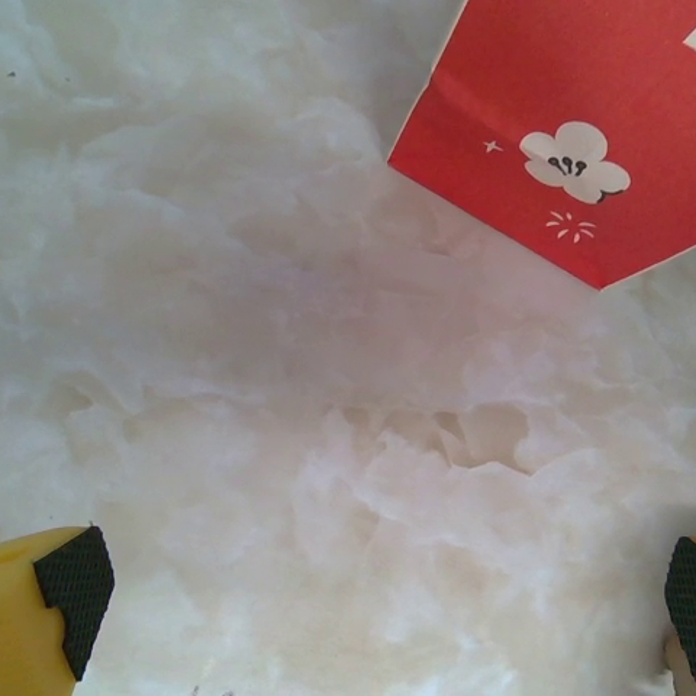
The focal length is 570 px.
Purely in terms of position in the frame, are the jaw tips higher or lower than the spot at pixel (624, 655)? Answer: Higher
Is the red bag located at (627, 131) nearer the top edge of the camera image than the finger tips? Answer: Yes
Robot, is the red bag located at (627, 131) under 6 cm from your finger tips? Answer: No
